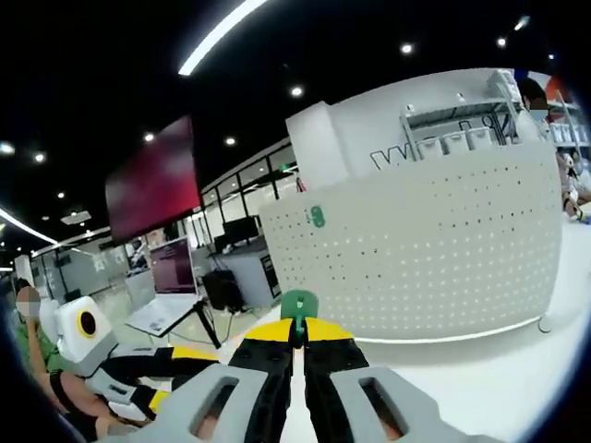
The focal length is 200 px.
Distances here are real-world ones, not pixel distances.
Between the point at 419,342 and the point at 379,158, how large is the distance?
8.560 feet

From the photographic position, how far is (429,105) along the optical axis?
1835 mm

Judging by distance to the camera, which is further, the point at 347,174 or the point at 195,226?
the point at 195,226

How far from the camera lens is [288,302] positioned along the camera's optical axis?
126 millimetres

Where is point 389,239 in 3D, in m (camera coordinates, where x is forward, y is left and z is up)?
(0.326, -0.163, -0.021)

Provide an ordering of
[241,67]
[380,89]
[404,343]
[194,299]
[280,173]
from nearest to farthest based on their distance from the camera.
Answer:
[404,343], [194,299], [241,67], [380,89], [280,173]

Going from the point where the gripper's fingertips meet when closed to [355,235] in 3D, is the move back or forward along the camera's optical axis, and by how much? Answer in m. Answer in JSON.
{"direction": "forward", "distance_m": 0.234}

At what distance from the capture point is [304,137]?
8.904 feet

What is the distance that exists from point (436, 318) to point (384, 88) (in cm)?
304.7

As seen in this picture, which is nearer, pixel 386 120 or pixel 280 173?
pixel 386 120

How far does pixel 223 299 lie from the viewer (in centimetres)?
239.2

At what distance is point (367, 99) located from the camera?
230.6 cm

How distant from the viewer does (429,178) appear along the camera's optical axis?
261 mm

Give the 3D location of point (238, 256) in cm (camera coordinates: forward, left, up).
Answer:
(235.0, 75.4, -35.3)

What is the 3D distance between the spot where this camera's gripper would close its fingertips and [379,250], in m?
0.254

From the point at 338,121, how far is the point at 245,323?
3065 millimetres

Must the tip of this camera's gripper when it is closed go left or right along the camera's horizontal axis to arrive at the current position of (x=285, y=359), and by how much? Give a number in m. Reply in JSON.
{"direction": "left", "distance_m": 0.016}

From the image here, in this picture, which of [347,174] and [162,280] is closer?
[162,280]

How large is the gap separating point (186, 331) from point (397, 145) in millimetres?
3731

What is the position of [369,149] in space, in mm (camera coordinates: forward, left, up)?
(2490, -1007, 1110)

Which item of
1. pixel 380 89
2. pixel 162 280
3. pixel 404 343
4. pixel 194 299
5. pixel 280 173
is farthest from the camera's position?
pixel 280 173

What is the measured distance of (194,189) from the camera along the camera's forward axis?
0.538m

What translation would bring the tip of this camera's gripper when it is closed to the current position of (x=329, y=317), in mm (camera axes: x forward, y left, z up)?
(316, -63, -165)

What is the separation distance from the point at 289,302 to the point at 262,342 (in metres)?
0.051

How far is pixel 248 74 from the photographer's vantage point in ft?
6.620

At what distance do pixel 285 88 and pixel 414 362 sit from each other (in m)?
3.419

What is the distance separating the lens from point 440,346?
0.903ft
